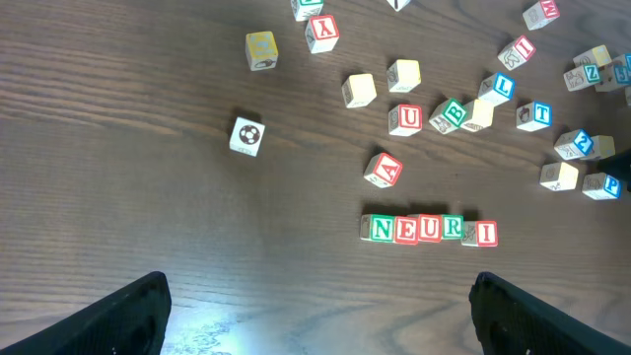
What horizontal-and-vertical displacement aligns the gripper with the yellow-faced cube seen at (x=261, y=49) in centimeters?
Left 6.2 cm, then up 4.4 cm

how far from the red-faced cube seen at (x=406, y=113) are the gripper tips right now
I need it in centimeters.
Around 33.1 cm

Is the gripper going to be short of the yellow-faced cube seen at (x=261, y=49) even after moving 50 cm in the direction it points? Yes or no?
No

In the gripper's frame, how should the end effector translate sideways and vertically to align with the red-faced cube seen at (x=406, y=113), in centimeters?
Right 10.7 cm, then down 2.8 cm

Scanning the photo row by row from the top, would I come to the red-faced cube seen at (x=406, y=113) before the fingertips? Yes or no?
Yes

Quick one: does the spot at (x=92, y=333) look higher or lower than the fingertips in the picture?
Lower

